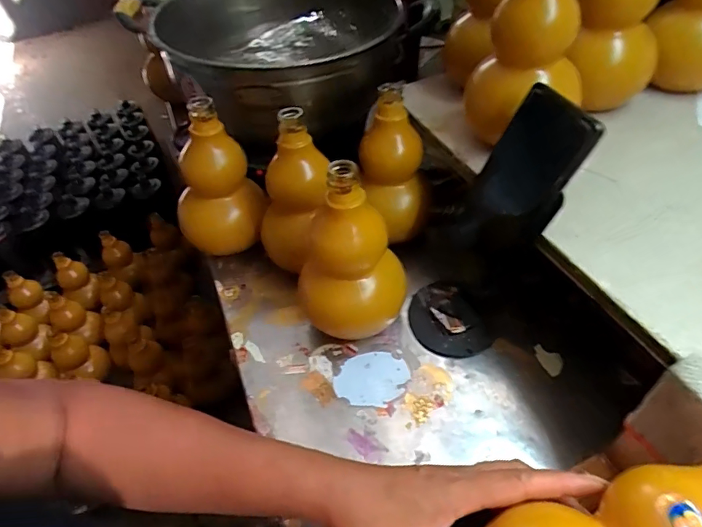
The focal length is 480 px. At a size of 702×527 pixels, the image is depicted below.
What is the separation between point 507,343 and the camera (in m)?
0.467

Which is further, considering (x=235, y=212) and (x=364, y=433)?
(x=235, y=212)

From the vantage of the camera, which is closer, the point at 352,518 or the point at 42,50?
the point at 352,518

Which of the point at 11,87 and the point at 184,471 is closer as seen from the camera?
the point at 184,471

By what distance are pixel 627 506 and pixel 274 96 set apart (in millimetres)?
471

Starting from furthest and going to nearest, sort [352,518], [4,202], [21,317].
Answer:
1. [4,202]
2. [21,317]
3. [352,518]

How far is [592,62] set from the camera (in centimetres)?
46.6

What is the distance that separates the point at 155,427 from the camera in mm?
327

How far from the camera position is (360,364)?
1.513 feet

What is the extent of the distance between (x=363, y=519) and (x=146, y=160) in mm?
1212

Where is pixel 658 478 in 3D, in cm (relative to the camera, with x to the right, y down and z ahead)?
(16.0, 11.2, 25.1)

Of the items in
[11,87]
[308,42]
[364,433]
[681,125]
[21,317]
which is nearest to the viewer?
[364,433]

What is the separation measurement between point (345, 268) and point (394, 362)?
0.368 feet

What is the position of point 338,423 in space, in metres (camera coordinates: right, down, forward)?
(-0.011, 0.140, 0.423)

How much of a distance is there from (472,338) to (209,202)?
30.8cm

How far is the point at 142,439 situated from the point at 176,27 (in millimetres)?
578

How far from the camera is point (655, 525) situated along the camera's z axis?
24.0 cm

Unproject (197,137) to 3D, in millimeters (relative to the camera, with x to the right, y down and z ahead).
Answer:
(-153, -125, 482)

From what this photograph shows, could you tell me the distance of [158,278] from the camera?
109.3cm

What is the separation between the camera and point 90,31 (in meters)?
1.953

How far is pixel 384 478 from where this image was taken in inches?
11.57

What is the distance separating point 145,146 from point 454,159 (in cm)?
110.0

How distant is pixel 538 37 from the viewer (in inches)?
15.67
